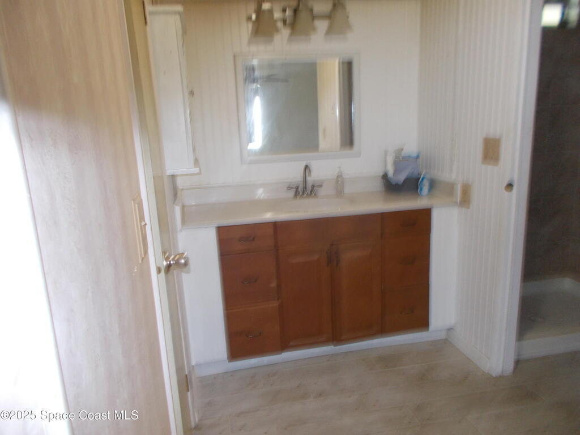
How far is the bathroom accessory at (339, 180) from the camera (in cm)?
279.5
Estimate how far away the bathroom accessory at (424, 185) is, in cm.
268.8
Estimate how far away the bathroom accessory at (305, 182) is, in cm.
270.3
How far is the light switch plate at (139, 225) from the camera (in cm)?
81.1
